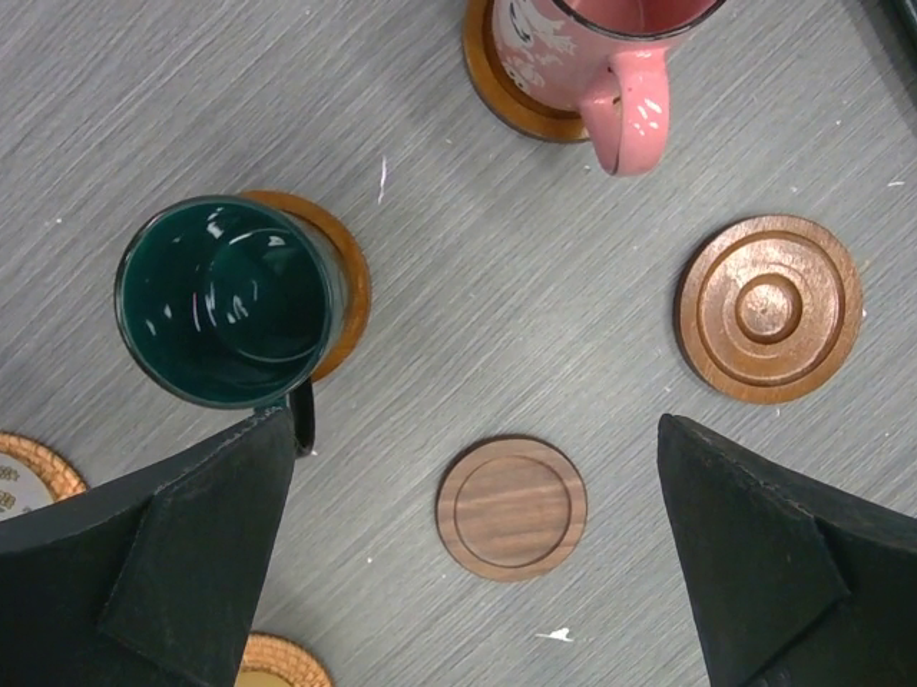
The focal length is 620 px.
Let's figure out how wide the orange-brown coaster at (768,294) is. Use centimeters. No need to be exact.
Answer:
about 11 cm
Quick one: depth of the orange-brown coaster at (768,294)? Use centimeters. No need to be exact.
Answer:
about 36 cm
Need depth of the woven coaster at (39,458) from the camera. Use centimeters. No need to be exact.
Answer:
about 34 cm
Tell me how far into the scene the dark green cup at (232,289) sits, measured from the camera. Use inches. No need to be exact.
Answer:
about 13 in
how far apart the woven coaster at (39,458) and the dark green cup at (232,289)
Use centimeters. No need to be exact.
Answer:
about 15 cm
